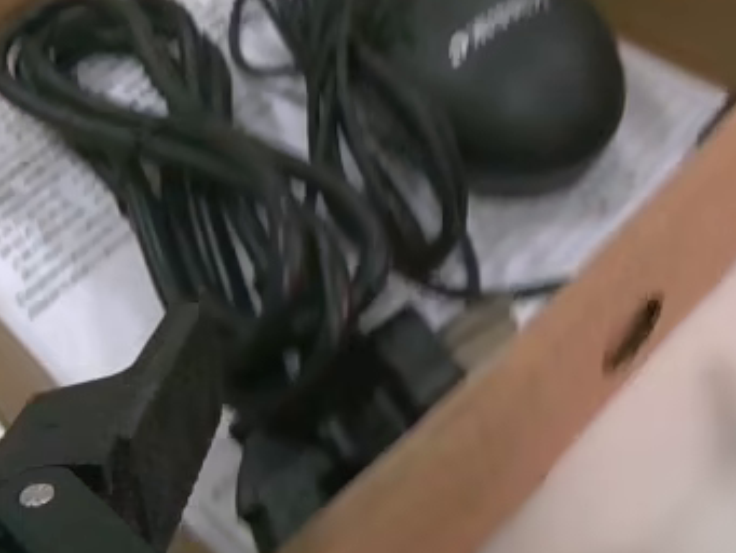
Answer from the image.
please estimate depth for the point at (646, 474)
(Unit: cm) About 19.4 cm
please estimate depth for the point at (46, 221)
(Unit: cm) About 25.8 cm
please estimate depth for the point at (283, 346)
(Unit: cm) About 19.5 cm
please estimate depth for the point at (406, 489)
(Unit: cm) About 15.0 cm
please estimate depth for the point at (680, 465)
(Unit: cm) About 19.3 cm
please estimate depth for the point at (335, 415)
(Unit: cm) About 18.7 cm
